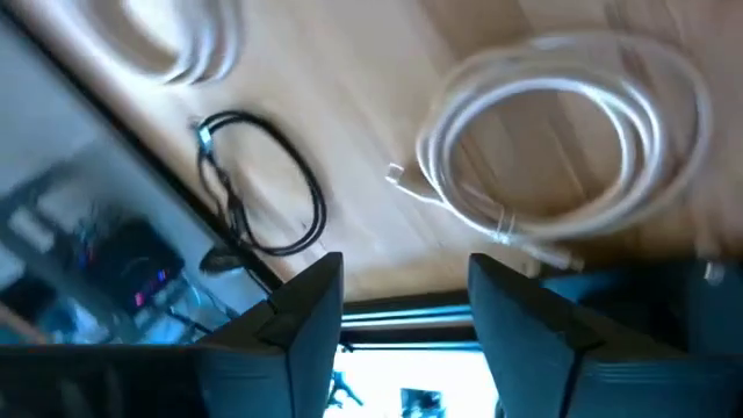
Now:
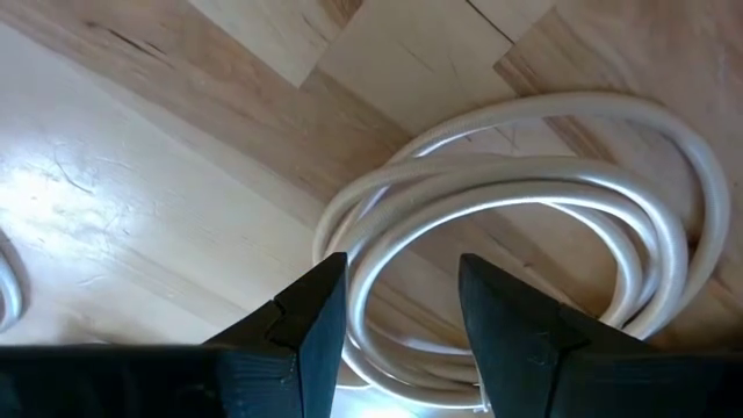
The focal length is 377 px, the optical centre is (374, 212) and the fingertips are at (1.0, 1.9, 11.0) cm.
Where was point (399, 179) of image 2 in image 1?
[514, 56]
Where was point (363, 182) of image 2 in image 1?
[492, 54]
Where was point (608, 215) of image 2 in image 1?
[630, 122]
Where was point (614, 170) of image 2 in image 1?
[647, 90]
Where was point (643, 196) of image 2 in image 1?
[655, 114]
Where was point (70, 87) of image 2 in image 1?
out of view
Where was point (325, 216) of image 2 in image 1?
[454, 71]
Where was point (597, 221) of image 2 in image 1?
[621, 121]
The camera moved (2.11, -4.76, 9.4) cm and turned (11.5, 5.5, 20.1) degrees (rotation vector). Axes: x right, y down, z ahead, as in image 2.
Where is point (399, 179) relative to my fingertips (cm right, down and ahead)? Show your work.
Same point in image 1: (514, 56)
Lens distortion: small
Corrected for the turn = (514, 56) rotated by (-11.5, -5.5, -20.1) degrees = (423, 112)
Disparity in y = 112 - 179 = -67 px
Pixels from centre = 112 - 212 = -100 px
Depth = (focal length * move down - pixels from centre * move ahead) / disparity = (377 * (-4.76) - (-100) * 9.4) / (-67) = (-1794.52 - (-940)) / (-67) = -854.52 / (-67) = 12.8 cm
Right of the camera = (x - centre x) * depth / focal length = (399 - 374) * 12.8 / 377 = 0.8 cm
Down from the camera = (y - centre y) * depth / focal length = (179 - 212) * 12.8 / 377 = -1.1 cm
From the fingertips = (right, down, depth) - fingertips = (0.8, -1.1, 12.8) - (1.0, 1.9, 11.0) = (-0.2, -3.0, 1.8) cm
Between the fingers? no
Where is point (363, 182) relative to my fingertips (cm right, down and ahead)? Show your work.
Same point in image 1: (492, 54)
Lens distortion: small
Corrected for the turn = (492, 54) rotated by (-11.5, -5.5, -20.1) degrees = (404, 116)
Disparity in y = 116 - 182 = -66 px
Pixels from centre = 116 - 212 = -96 px
Depth = (focal length * move down - pixels from centre * move ahead) / disparity = (377 * (-4.76) - (-96) * 9.4) / (-66) = (-1794.52 - (-902.4)) / (-66) = -892.12 / (-66) = 13.5 cm
Right of the camera = (x - centre x) * depth / focal length = (363 - 374) * 13.5 / 377 = -0.4 cm
Down from the camera = (y - centre y) * depth / focal length = (182 - 212) * 13.5 / 377 = -1.1 cm
From the fingertips = (right, down, depth) - fingertips = (-0.4, -1.1, 13.5) - (1.0, 1.9, 11.0) = (-1.4, -3.0, 2.5) cm
Between the fingers? no
